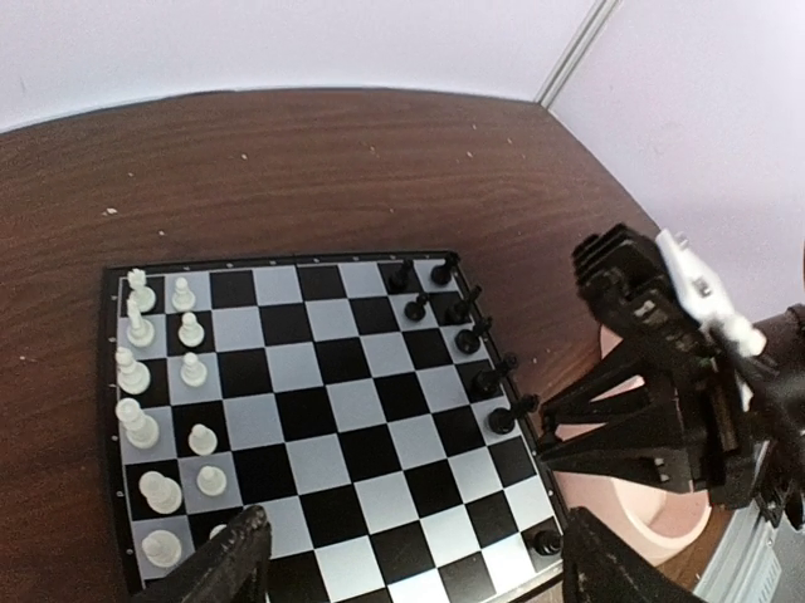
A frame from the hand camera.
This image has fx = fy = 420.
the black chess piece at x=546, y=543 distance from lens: 24 cm
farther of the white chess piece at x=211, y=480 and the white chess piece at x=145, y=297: the white chess piece at x=145, y=297
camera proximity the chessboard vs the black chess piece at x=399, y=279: the chessboard
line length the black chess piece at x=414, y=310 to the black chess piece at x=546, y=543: 19 cm
